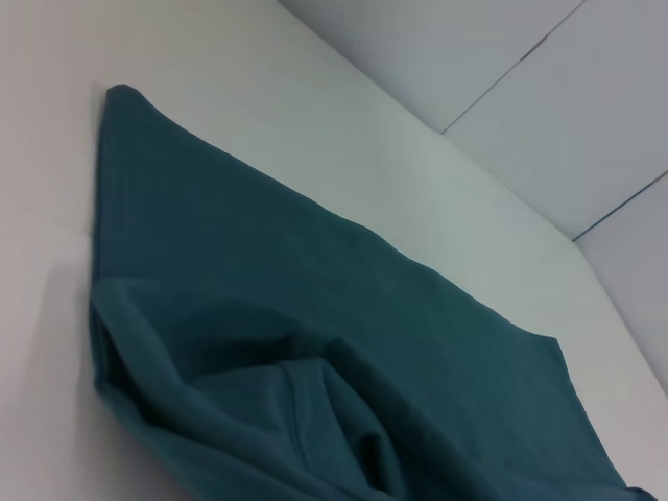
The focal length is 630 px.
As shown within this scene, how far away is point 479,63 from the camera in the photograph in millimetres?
893

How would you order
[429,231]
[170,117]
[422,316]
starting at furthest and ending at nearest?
[429,231] > [422,316] > [170,117]

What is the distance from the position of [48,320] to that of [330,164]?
0.357 metres

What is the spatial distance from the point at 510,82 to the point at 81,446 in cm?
83.0

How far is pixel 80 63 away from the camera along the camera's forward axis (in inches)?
15.95

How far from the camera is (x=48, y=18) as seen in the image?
1.350 feet

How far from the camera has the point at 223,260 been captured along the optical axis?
37.2 cm

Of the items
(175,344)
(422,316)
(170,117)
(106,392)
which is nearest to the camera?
(106,392)

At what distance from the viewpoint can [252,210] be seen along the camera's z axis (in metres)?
0.430

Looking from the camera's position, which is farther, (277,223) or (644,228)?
(644,228)

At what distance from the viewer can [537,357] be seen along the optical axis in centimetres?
63.7

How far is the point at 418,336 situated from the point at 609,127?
0.681m

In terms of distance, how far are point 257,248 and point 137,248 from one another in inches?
3.66

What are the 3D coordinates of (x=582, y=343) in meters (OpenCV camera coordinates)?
(0.316, 0.110, 0.793)

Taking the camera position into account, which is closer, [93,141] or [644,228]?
[93,141]

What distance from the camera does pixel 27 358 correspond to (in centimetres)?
25.0

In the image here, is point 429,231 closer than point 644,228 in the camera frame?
Yes

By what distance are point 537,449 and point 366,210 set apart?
245 millimetres

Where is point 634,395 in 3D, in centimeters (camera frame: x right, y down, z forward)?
(38.9, 17.8, 81.3)

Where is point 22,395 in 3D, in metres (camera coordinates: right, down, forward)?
(-0.113, 0.052, 0.239)

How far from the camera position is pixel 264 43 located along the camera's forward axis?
665 millimetres

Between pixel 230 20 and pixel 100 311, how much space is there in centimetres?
44.2

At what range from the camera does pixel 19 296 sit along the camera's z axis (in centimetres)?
26.5
